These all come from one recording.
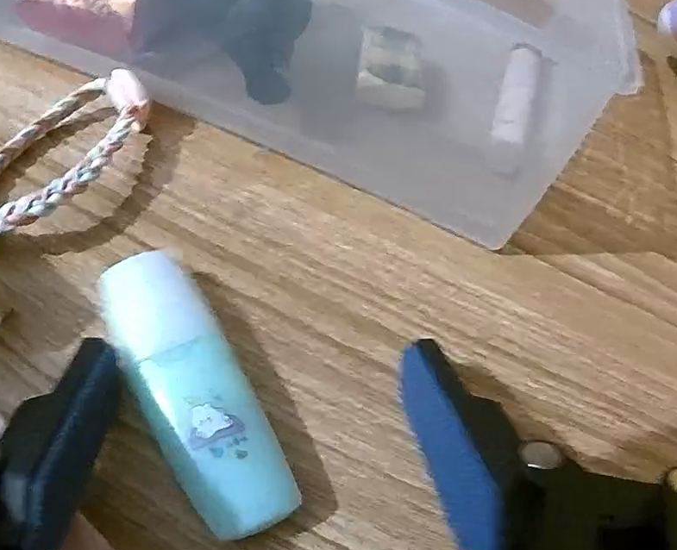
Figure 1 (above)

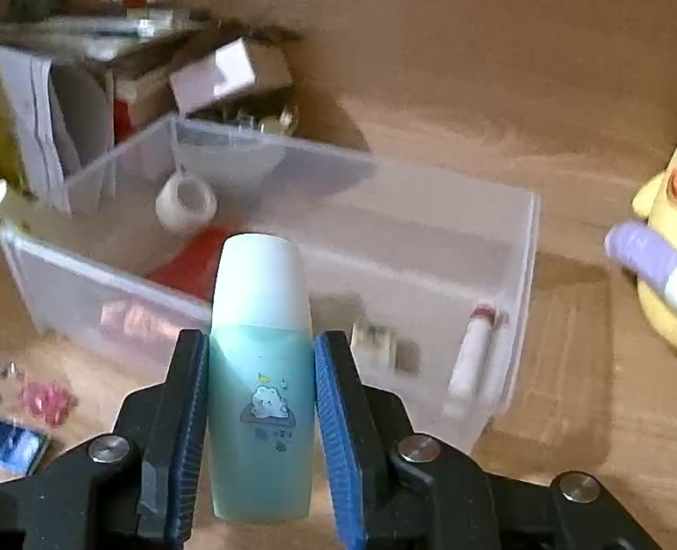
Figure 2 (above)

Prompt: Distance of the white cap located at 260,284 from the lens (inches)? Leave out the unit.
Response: 5.1

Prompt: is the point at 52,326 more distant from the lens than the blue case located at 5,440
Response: yep

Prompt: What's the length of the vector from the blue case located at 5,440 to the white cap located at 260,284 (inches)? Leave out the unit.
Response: 7.5

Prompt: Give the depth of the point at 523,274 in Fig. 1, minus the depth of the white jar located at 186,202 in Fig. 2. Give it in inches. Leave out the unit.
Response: -7.5

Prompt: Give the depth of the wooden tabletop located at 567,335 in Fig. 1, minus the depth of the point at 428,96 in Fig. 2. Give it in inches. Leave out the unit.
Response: -9.6

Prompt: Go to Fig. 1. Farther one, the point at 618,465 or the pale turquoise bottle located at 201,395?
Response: point at 618,465

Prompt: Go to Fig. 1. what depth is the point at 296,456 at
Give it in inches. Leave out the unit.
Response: 4.7

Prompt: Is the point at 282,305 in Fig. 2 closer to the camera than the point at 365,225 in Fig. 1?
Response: yep

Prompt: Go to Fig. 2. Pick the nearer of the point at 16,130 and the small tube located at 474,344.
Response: small tube located at 474,344

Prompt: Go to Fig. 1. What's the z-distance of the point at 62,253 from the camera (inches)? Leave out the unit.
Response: 5.4

